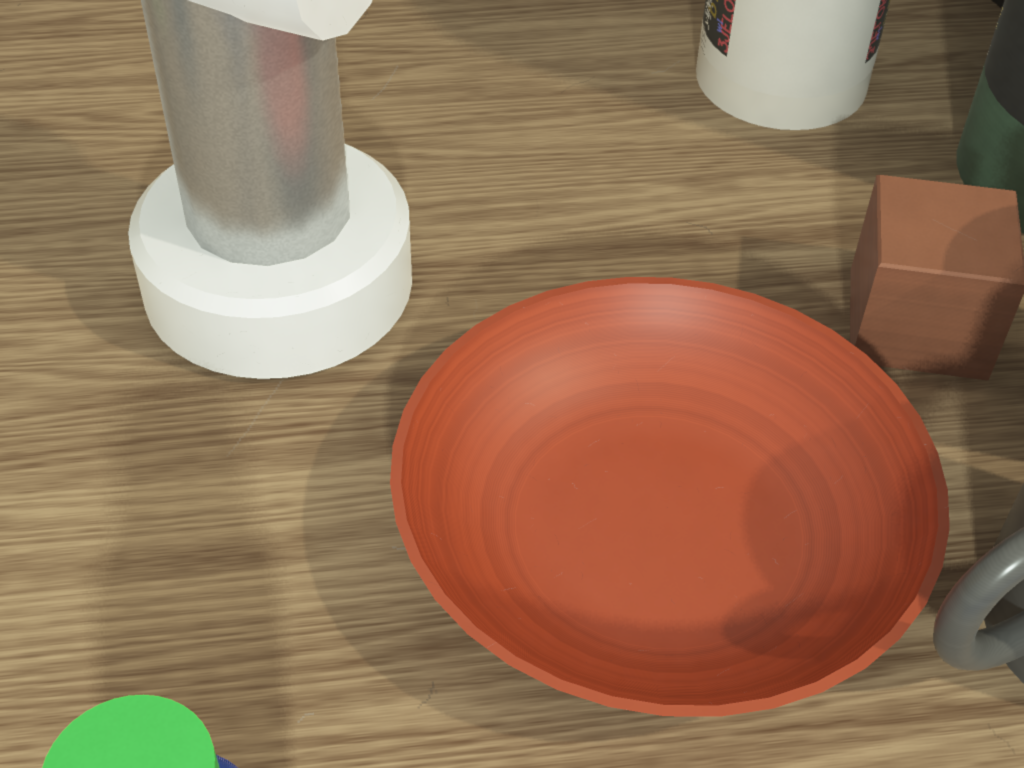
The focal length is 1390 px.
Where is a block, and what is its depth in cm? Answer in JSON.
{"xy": [936, 276], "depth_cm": 42.0}
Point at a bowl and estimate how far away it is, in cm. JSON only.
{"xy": [669, 496], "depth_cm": 41.0}
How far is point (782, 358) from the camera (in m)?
0.43
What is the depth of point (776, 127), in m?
0.54
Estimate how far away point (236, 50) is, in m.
0.37
